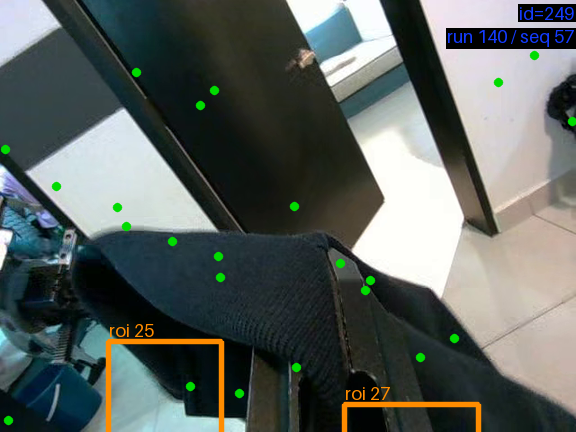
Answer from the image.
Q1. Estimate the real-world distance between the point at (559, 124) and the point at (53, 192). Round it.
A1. 1.46m

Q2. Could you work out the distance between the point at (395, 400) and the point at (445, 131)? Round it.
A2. 1.22m

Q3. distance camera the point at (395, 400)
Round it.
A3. 0.06m

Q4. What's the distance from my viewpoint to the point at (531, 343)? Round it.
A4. 0.89m

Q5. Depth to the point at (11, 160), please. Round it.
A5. 0.86m

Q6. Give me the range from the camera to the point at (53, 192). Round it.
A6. 0.91m

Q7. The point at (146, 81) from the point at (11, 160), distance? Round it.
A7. 0.37m

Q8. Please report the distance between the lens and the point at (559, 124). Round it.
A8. 1.11m

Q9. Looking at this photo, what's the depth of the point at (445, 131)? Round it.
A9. 1.14m

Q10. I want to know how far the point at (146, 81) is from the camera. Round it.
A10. 0.92m

